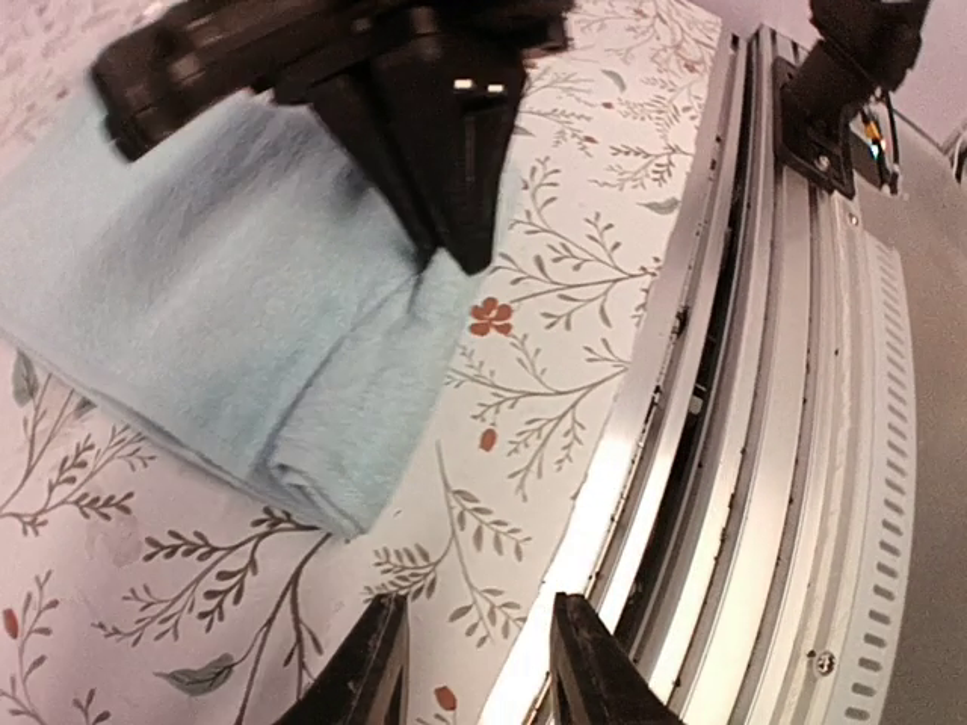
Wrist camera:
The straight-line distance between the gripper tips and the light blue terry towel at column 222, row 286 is 6 inches.
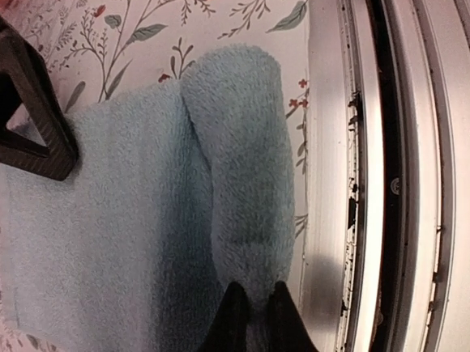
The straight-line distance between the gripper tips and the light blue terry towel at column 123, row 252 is 3 inches.
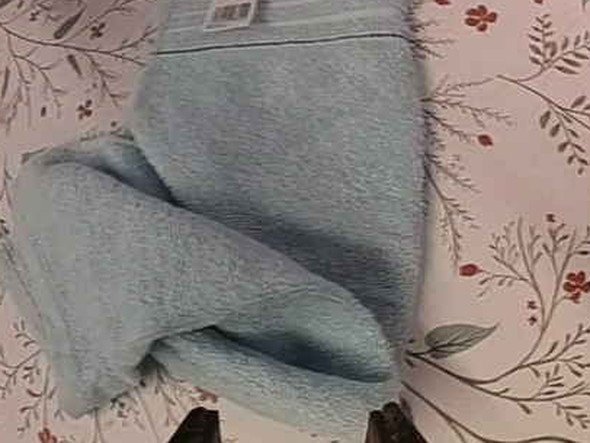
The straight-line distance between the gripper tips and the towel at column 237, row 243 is 4 inches.
